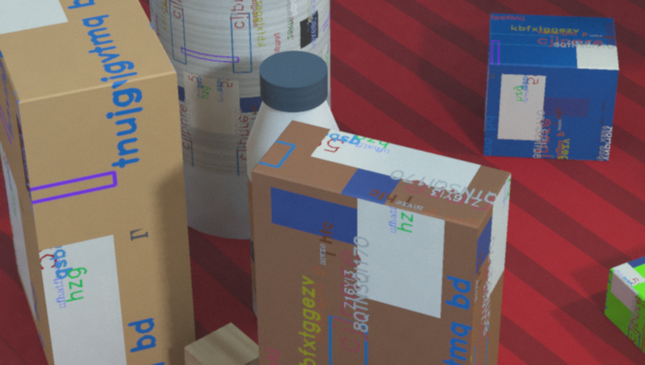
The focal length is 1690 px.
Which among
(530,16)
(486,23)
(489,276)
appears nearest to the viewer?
(489,276)

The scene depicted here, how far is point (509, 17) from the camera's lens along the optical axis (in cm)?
91.9

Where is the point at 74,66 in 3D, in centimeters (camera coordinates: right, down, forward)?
(-10.2, -4.8, 69.4)

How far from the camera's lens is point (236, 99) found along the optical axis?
0.81 meters

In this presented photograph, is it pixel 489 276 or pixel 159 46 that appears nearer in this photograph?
pixel 489 276

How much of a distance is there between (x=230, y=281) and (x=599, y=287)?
0.18 m

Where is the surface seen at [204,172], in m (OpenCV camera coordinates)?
(-0.059, -0.005, 0.841)

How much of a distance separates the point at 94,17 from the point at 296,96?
93mm

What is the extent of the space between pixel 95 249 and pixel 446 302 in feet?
0.57

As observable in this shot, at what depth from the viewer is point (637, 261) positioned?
797 millimetres

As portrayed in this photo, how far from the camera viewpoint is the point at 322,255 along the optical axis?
0.64 metres

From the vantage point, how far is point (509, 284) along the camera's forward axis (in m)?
0.83

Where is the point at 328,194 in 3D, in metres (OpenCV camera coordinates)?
(0.002, 0.004, 0.626)

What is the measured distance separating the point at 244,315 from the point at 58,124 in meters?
0.17

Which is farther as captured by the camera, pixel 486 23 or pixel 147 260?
pixel 486 23

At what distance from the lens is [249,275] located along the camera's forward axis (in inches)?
32.98

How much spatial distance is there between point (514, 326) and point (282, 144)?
208mm

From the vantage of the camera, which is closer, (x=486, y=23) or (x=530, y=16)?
(x=530, y=16)

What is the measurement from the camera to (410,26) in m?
1.03

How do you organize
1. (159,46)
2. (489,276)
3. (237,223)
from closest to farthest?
1. (489,276)
2. (159,46)
3. (237,223)

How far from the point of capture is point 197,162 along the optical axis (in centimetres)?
84.0

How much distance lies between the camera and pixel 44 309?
0.75m

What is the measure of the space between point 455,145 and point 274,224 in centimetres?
29.7
